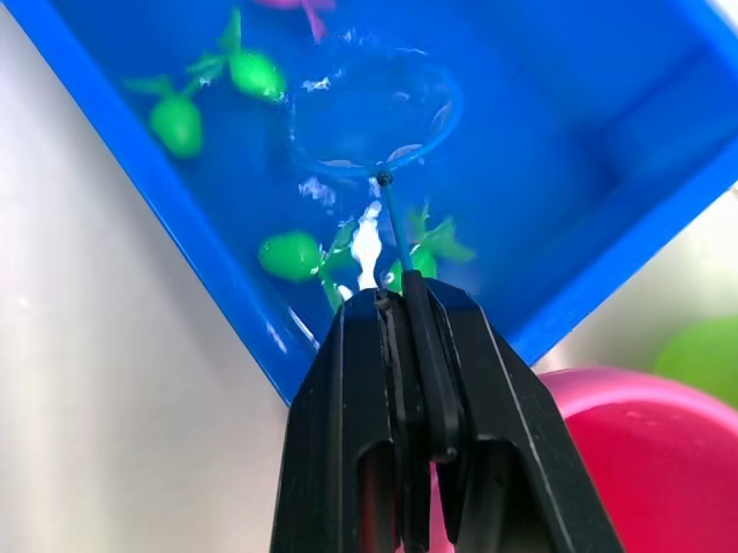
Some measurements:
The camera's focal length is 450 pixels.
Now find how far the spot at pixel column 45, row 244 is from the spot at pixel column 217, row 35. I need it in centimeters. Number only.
10.7
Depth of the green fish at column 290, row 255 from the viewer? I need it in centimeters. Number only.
17.1
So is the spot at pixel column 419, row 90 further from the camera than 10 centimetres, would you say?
Yes.
